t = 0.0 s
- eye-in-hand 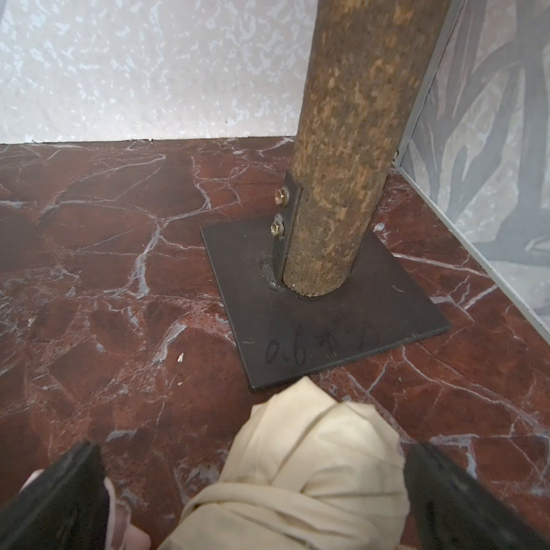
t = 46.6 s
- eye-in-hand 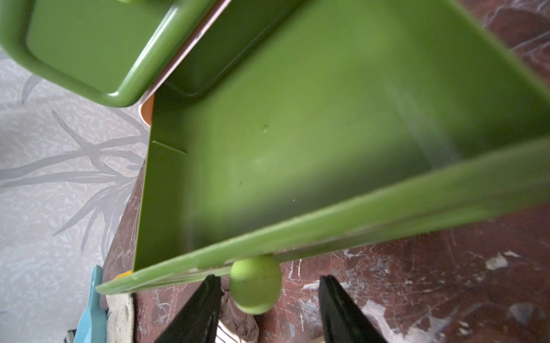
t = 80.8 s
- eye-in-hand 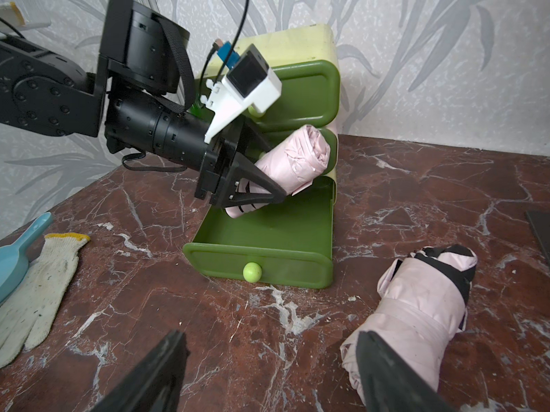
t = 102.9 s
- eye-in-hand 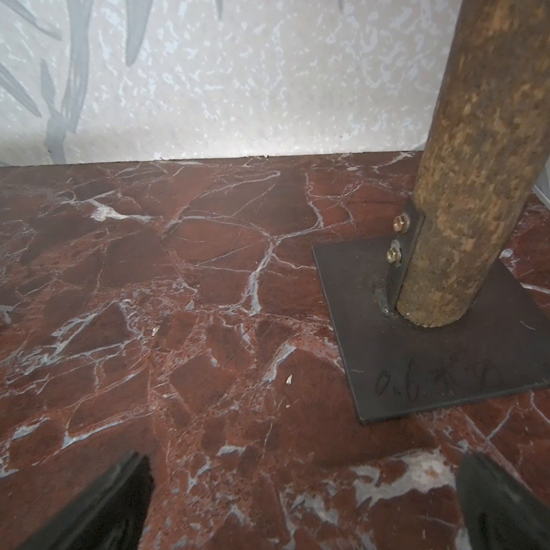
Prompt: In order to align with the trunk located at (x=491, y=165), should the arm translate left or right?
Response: right

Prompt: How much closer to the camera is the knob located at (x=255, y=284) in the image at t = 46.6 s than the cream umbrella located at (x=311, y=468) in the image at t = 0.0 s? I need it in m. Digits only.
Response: 0.027

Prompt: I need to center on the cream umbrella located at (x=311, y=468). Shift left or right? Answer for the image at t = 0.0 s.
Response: right

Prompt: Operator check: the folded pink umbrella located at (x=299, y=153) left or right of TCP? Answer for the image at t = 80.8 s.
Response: right

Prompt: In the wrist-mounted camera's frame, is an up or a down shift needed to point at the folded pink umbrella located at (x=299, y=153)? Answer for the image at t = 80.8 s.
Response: up

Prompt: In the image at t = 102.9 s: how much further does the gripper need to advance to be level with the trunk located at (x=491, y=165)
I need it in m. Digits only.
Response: 0.082

